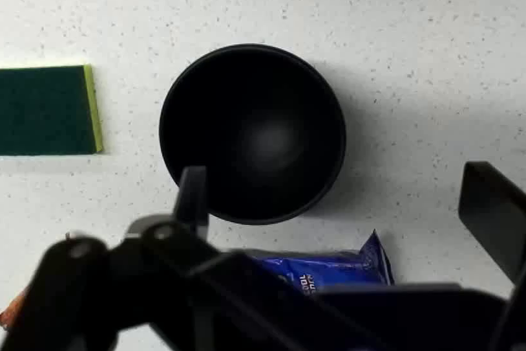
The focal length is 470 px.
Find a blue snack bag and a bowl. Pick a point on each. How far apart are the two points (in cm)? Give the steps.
Blue snack bag: pixel (325, 270), depth ≈ 35.6 cm
Bowl: pixel (255, 129), depth ≈ 36.5 cm
Gap in the image plane ≈ 11.9 cm
Depth gap = 36.5 − 35.6 = 0.9 cm
Total distance = √(gap in the image plane² + depth gap²) = √(11.9² + 0.9²) = 11.9 cm
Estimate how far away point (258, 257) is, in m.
0.377
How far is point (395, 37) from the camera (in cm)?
33.5
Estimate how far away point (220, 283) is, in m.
0.088
